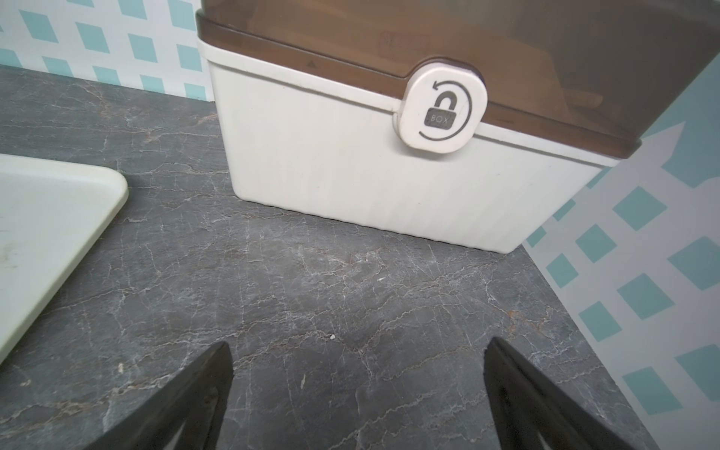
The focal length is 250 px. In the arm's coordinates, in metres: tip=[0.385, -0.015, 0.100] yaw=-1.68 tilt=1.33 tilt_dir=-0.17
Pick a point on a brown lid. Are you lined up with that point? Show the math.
Brown lid: pixel (330, 41)
Spot straight below the gripper: (323, 425)
Offset right in the picture ≈ -0.032 m (as if seen from straight overhead; perspective puts the point's pixel right of the landing spot)
Offset up in the picture ≈ 0.150 m
Picture right, in the arm's axes = (cos(yaw), sin(yaw)) = (cos(-1.68), sin(-1.68)) = (-0.109, -0.994)
Picture up, in the arm's axes = (-sin(yaw), cos(yaw)) = (0.994, -0.109)
Move = offset right * picture right + offset up * picture up = -0.032 * (-0.109, -0.994) + 0.150 * (0.994, -0.109) = (0.153, 0.015) m
Target = tip + move = (0.385, -0.015) + (0.153, 0.015) = (0.538, 0.000) m
Distance to move = sqrt(0.153^2 + 0.015^2) = 0.154 m
Lined up (within 0.02 m)? 0.154 >= 0.02, so no
